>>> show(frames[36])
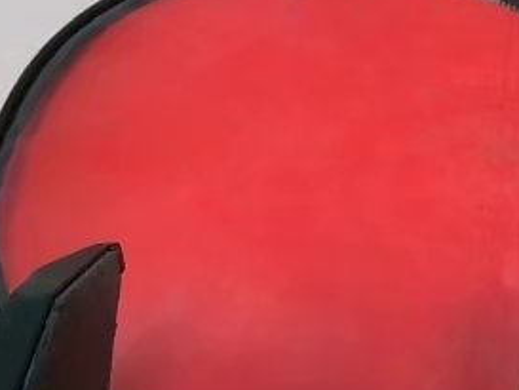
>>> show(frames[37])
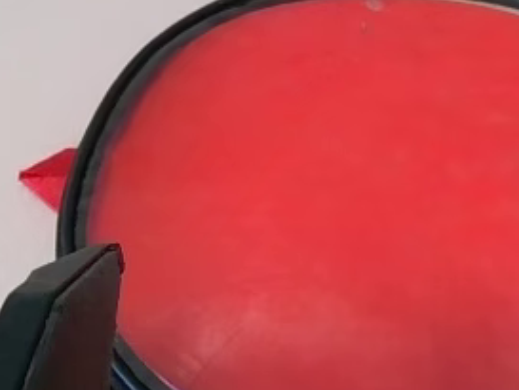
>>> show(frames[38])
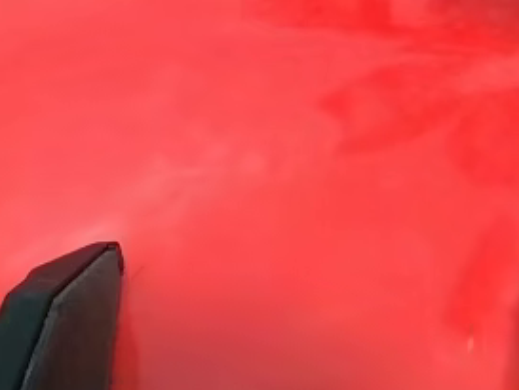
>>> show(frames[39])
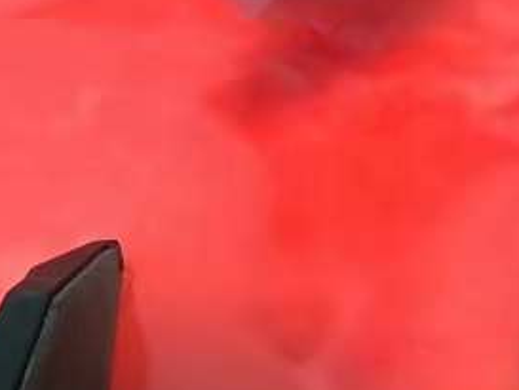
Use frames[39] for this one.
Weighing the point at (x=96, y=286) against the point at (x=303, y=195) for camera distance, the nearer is the point at (x=96, y=286).
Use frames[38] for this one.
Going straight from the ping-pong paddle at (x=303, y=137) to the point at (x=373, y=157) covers 1.4 centimeters.
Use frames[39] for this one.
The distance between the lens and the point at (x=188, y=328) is 12.0 centimeters.
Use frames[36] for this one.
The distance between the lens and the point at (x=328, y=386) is 16.6 centimeters.
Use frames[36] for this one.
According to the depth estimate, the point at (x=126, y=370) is 17.3 centimeters from the camera.
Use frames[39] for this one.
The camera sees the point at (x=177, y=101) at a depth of 14.7 centimeters.
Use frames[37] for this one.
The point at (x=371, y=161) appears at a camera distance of 19.6 centimeters.
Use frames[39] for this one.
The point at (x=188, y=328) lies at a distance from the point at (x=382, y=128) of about 5.3 centimeters.
